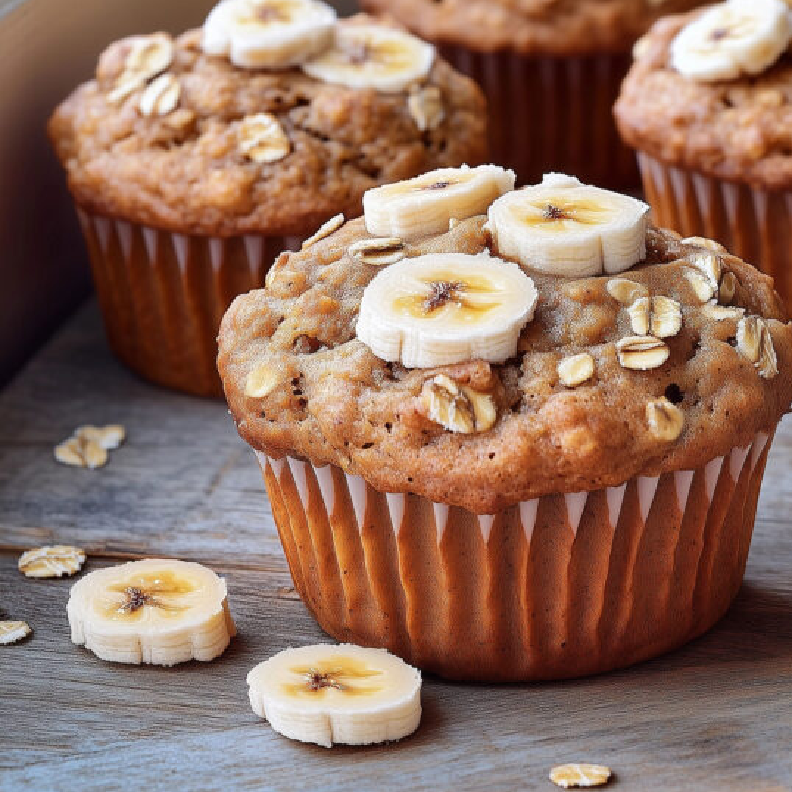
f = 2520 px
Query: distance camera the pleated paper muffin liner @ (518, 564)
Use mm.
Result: Close to 347 mm.
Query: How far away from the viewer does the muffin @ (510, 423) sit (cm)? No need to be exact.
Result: About 34 cm from the camera.
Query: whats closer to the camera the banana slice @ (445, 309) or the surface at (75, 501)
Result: Looks like the banana slice @ (445, 309).
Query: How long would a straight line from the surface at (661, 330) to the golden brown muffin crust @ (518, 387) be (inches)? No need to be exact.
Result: Looks like 1 in.
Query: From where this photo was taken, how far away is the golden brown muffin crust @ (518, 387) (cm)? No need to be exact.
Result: 35 cm, roughly.
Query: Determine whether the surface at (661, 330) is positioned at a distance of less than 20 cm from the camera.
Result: No.
